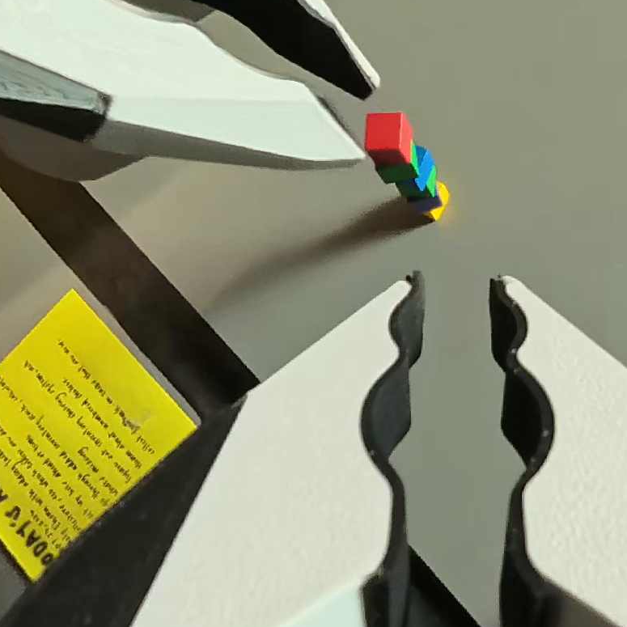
What's the camera depth reading for point (180, 514) in cm?
8.2

For point (239, 48) and point (141, 552), which is farther from the camera?
point (239, 48)

Depth to point (294, 277), please. (in cm)
24.0

What's the camera depth reading for point (106, 595) in cm?
7.4

I'd like to know the distance between point (141, 552) and point (180, 514). (in cm)
0.6

distance point (480, 3) and point (106, 595)
(in cm)
23.0

Could you estimate how far point (505, 22) is from the camera in cm?
22.9

Let me know the depth of point (480, 3). (in cm)
23.4

